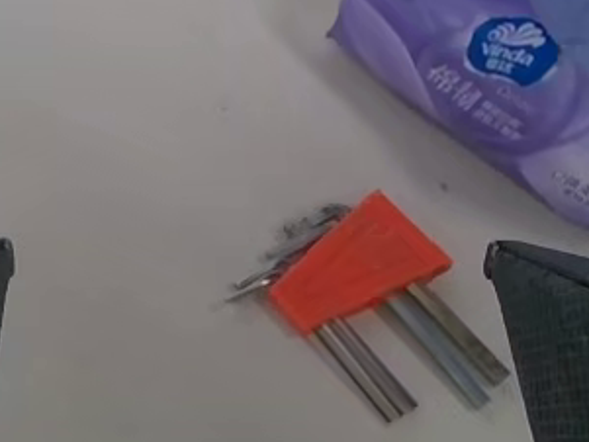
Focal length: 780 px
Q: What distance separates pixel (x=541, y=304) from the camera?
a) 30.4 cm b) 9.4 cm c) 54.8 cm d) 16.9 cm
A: b
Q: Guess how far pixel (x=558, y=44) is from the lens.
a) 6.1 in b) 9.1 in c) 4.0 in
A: b
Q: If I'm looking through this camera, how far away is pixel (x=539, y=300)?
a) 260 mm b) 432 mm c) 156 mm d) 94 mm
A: d
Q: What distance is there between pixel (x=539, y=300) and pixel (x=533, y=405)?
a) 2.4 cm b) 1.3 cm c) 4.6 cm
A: b
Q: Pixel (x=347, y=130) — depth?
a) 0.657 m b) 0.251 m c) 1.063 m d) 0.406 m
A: b
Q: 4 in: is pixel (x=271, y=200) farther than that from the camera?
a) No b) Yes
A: b
